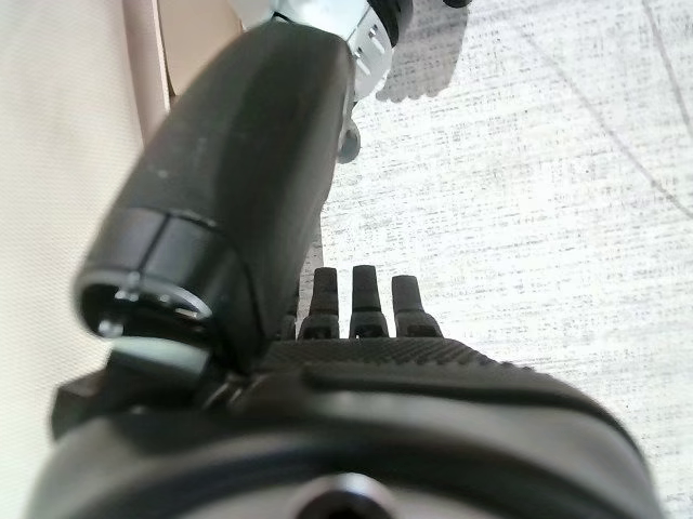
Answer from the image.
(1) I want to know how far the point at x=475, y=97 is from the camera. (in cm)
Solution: That's 50 cm.
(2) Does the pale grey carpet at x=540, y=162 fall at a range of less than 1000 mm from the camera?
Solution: yes
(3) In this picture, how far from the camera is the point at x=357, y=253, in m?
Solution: About 0.57 m from the camera.
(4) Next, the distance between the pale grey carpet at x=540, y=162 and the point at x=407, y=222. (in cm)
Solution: Best guess: 21 cm.
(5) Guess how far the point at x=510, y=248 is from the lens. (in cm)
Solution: 52 cm.
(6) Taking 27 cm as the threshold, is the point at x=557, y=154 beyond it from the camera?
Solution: yes
